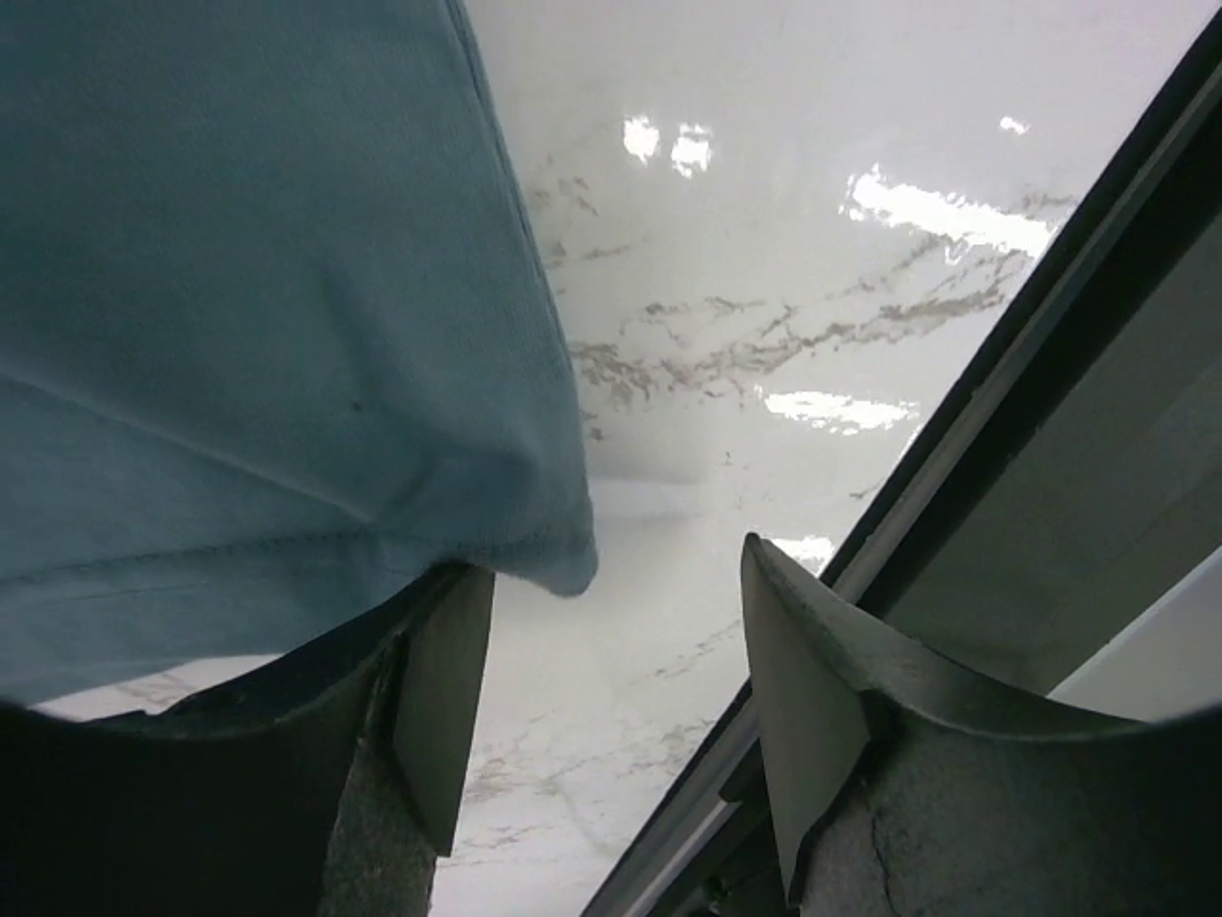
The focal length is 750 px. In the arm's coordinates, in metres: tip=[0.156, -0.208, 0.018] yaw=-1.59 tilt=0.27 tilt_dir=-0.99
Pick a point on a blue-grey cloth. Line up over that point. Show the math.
Blue-grey cloth: pixel (287, 373)
Where the gripper would land: (601, 515)
Error right in the image ≈ -0.050 m
Error up in the image ≈ 0.047 m
Image right, in the arm's axes = (cos(yaw), sin(yaw)) = (cos(-1.59), sin(-1.59)) = (-0.019, -1.000)
Image up, in the arm's axes = (-sin(yaw), cos(yaw)) = (1.000, -0.019)
Move = error right * image right + error up * image up = -0.050 * (-0.019, -1.000) + 0.047 * (1.000, -0.019) = (0.048, 0.049) m
New position = tip + move = (0.156, -0.208) + (0.048, 0.049) = (0.204, -0.159) m
Distance to move = sqrt(0.048^2 + 0.049^2) = 0.069 m
Lined up before moving (within 0.02 m)? 0.069 >= 0.02, so no
